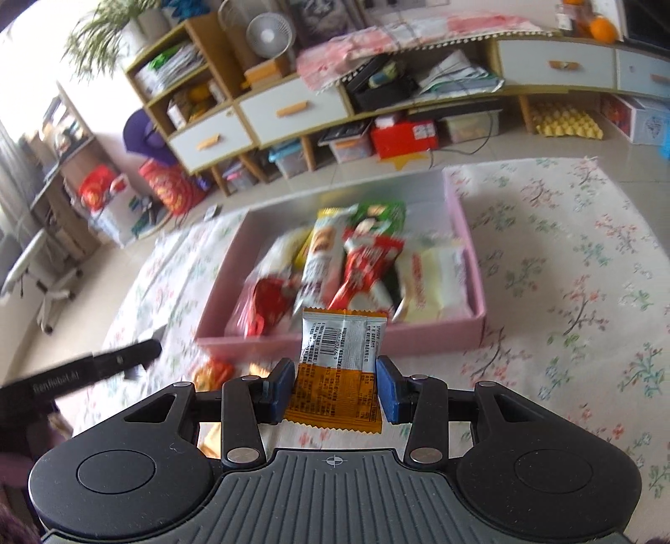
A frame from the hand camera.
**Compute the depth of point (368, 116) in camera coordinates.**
Roughly 0.963m from the viewpoint.

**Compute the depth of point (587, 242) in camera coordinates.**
Roughly 0.228m from the viewpoint.

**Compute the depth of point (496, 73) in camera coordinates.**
Roughly 0.722m from the viewpoint.

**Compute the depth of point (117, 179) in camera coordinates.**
Roughly 1.326m from the viewpoint.

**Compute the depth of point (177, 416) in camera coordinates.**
Roughly 0.066m from the viewpoint.

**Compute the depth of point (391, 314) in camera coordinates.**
Roughly 0.221m from the viewpoint.

